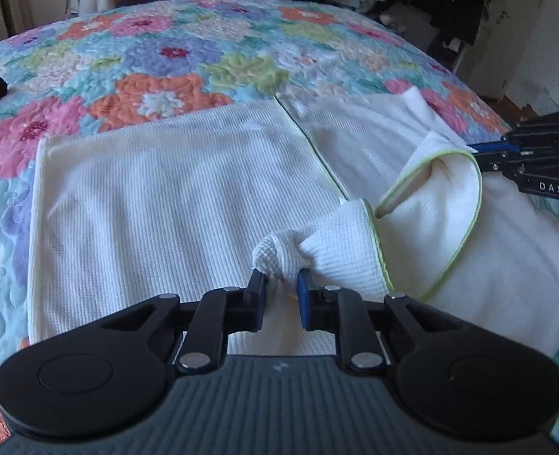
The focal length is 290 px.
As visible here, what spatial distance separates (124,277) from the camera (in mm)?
180

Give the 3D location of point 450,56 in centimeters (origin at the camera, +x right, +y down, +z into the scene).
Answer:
(119.0, -115.4, 151.2)

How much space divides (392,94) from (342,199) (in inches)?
11.25

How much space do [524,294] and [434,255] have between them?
15.8 centimetres

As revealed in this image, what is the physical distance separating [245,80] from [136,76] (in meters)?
0.158

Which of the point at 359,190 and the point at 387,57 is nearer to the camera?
the point at 359,190

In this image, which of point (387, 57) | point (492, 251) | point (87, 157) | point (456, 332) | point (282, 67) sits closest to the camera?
point (456, 332)

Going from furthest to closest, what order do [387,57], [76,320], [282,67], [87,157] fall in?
[387,57], [282,67], [87,157], [76,320]

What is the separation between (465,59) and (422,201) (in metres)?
2.258

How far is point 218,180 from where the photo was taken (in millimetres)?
244

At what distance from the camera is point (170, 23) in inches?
18.62

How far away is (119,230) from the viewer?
19.8 centimetres

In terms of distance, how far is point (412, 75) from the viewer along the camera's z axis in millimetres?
475

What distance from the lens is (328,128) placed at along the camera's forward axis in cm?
31.3

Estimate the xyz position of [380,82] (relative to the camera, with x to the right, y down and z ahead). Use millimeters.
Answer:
(173, -244, 435)

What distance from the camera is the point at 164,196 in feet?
0.733

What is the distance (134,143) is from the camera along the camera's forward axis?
248 mm

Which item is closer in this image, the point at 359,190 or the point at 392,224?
the point at 392,224

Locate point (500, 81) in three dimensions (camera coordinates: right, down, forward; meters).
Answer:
(2.260, -1.424, 2.065)

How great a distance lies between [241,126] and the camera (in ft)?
0.949

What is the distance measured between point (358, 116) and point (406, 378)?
0.347m

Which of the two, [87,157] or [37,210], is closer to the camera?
[37,210]

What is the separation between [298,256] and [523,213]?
1.172 feet
